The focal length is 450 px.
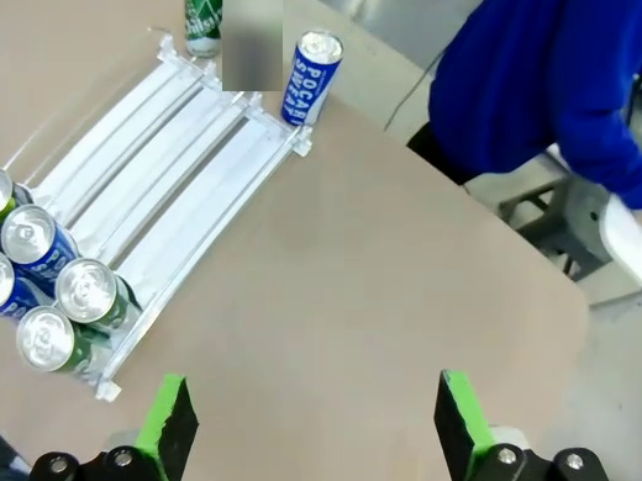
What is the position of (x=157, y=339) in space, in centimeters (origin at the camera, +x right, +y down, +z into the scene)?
(-17.4, 10.6, 44.9)

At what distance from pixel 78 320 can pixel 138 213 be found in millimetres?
196

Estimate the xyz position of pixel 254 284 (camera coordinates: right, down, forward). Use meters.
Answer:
(-0.073, 0.048, 0.489)

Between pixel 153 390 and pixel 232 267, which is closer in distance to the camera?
pixel 153 390

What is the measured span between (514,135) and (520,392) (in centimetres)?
40.9

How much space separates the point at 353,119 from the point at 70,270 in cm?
40.2

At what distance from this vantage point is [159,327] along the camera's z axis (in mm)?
453

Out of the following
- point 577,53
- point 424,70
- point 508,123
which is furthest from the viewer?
point 424,70

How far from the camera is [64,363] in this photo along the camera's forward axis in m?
0.297

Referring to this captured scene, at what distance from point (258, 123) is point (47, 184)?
27.2cm

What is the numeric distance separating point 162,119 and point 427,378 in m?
0.448

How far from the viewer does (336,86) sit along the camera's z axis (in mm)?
1672

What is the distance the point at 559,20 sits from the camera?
49.8 centimetres

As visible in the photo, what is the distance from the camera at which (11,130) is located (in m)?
0.476

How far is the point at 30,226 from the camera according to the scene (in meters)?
0.320

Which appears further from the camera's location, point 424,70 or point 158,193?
point 424,70

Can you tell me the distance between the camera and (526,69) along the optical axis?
58.1 centimetres

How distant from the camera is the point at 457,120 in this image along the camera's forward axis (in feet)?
2.413

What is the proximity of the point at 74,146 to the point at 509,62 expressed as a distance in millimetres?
608

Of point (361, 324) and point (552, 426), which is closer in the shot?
point (361, 324)

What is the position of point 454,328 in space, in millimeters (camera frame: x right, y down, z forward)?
(163, 108, 524)

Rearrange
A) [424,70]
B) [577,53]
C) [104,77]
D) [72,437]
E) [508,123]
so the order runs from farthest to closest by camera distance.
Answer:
[424,70]
[508,123]
[104,77]
[577,53]
[72,437]

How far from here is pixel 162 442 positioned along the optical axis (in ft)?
0.337
